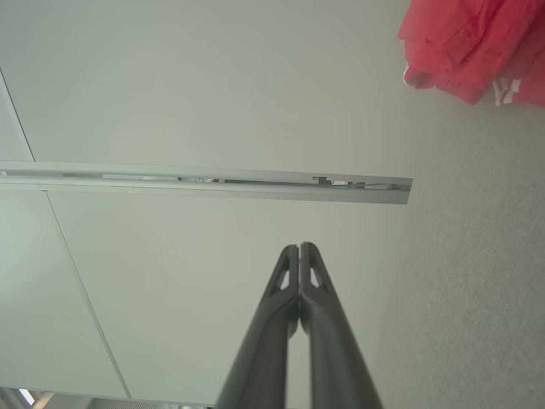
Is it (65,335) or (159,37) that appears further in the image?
(65,335)

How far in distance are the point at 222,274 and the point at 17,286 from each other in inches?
24.11

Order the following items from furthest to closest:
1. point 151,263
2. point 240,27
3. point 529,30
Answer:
point 151,263, point 240,27, point 529,30

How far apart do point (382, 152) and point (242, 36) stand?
343mm

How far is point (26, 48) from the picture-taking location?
54.5cm

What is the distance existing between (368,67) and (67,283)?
0.940 metres

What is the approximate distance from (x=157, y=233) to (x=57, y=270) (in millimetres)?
341

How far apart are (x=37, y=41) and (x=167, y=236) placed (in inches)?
18.18

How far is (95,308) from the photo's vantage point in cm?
84.7

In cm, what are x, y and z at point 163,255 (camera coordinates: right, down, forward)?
(-27.6, 13.0, 73.4)

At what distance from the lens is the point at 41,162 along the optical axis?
654 mm

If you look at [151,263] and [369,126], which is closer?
[369,126]

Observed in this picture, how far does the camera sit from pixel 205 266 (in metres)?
0.734

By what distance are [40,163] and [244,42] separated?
53.9 centimetres

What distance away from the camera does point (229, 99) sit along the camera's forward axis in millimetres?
538

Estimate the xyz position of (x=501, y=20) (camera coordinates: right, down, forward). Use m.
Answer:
(0.121, -0.098, 0.133)

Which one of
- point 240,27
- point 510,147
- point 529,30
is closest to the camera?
point 529,30

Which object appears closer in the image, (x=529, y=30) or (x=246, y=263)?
(x=529, y=30)

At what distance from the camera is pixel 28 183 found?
0.680m

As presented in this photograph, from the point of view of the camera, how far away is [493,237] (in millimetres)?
195

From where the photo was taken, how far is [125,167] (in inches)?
25.12

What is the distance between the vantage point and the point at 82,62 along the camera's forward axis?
54.6cm

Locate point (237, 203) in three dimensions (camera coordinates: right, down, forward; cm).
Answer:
(-8.0, -0.3, 64.3)
